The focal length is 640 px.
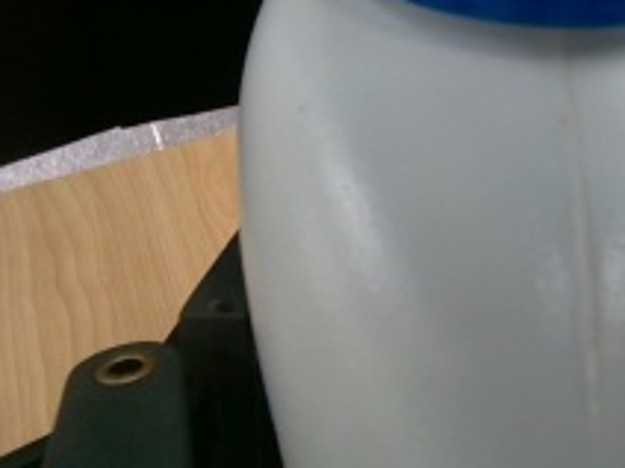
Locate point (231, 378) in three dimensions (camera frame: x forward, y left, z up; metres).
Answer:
(0.078, 0.009, -0.017)

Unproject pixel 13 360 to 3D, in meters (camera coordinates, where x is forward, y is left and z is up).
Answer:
(0.435, 0.181, -0.078)

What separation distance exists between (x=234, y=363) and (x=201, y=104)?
1.39 metres

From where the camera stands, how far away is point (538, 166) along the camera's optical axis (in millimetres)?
57

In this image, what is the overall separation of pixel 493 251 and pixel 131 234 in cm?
47.0

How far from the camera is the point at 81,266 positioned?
48.5cm

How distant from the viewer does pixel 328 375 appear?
0.06 meters

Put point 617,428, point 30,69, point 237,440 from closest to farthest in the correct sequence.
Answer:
point 617,428, point 237,440, point 30,69

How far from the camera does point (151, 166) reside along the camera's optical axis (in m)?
0.56

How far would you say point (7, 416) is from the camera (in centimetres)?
40.8

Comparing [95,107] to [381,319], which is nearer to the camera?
[381,319]

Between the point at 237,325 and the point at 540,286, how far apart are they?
0.04m

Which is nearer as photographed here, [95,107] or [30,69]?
[30,69]

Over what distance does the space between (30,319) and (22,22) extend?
898 millimetres

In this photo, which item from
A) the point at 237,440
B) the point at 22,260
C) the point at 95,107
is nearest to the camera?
the point at 237,440

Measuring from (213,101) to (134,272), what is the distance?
1.00 meters

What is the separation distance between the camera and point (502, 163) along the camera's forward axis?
5.8 cm

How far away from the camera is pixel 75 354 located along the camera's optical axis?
43.2 cm

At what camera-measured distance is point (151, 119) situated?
139.8 centimetres

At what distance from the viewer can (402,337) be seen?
0.189 feet

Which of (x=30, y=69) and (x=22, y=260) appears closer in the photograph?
(x=22, y=260)

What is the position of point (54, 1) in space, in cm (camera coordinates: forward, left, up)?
(118.6, 44.0, 40.7)

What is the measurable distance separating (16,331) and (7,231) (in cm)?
10.2
